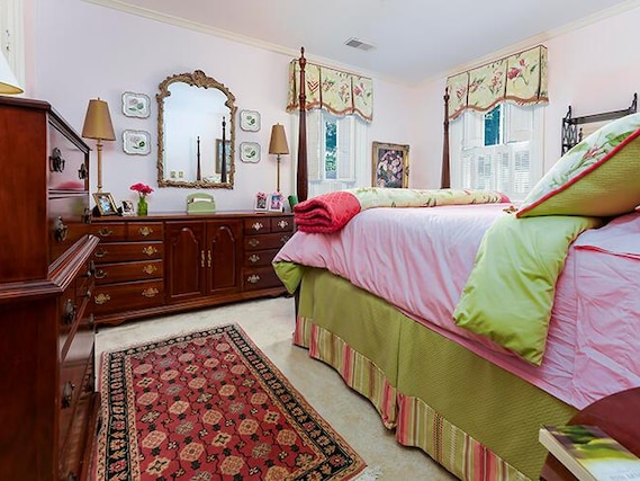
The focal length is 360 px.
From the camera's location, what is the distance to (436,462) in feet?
4.25

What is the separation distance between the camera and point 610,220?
98 cm

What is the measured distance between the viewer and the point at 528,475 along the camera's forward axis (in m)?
0.98

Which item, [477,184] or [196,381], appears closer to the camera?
[196,381]

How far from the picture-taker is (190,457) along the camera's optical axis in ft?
4.44

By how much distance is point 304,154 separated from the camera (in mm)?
2900

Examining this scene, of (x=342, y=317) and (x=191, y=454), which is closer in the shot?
(x=191, y=454)

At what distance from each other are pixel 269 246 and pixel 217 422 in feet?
6.31

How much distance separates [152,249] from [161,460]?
5.81ft

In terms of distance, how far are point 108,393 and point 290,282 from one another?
3.51 ft

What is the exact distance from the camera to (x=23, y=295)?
0.68 m

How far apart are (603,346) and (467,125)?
397 centimetres

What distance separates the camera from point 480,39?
362cm

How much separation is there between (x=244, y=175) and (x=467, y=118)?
2.69 m

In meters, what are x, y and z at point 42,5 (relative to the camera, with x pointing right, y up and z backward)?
(-2.13, 1.80, -2.85)

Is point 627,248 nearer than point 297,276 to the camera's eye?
Yes

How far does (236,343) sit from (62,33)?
2.78 meters

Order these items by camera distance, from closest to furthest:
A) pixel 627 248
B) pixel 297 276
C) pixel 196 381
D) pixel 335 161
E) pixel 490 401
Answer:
1. pixel 627 248
2. pixel 490 401
3. pixel 196 381
4. pixel 297 276
5. pixel 335 161

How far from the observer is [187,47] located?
339 cm

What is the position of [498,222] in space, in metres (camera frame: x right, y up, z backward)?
(0.54, 0.05, -1.07)

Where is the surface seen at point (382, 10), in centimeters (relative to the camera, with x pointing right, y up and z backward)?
(55, 198, -312)

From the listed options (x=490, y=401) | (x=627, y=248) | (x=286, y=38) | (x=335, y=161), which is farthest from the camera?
(x=335, y=161)

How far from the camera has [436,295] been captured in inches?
50.1
